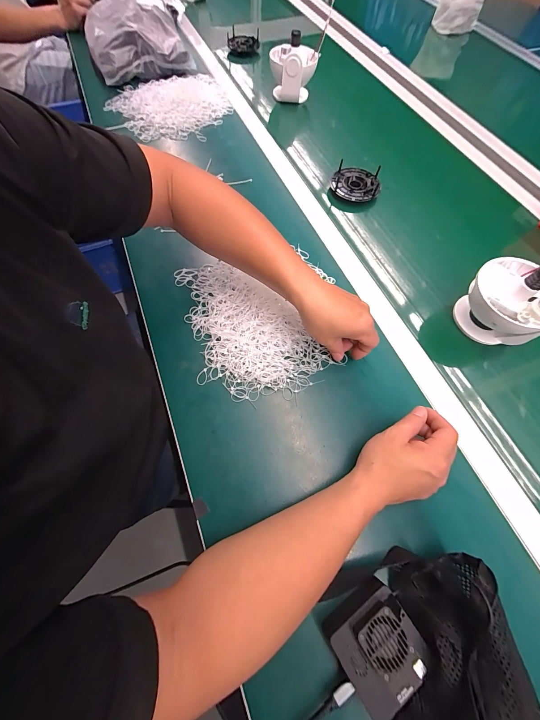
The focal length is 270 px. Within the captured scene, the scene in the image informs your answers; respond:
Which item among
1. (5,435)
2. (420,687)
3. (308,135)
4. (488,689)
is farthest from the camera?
(308,135)

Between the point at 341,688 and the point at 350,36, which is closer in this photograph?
the point at 341,688

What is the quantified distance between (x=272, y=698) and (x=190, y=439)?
0.26 meters

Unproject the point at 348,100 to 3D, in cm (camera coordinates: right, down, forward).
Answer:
(21.1, -70.1, 71.7)

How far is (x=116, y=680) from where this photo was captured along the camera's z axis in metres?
0.18

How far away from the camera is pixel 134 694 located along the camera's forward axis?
18.1 cm

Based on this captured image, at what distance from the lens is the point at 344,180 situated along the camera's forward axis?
556mm

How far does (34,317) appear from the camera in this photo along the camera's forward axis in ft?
0.72

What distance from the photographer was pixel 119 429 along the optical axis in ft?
0.94

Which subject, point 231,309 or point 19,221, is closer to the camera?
point 19,221

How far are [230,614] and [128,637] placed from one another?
3.01 inches

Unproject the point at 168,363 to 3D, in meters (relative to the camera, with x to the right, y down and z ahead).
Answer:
(-0.152, 0.005, 0.395)

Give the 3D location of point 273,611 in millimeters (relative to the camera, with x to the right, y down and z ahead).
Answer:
(3, 214, 232)

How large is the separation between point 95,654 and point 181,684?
0.231 feet

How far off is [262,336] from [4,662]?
13.41 inches

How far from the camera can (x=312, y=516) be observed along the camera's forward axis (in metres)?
0.28

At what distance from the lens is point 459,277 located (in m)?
0.47

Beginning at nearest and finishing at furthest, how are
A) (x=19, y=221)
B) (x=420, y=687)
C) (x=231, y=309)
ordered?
(x=19, y=221)
(x=420, y=687)
(x=231, y=309)

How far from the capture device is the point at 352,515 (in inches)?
10.75

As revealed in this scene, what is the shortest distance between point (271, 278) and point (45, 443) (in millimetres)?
268

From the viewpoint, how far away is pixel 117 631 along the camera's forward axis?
0.619ft

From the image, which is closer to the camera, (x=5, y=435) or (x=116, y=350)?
(x=5, y=435)

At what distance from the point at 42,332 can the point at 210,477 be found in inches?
9.31
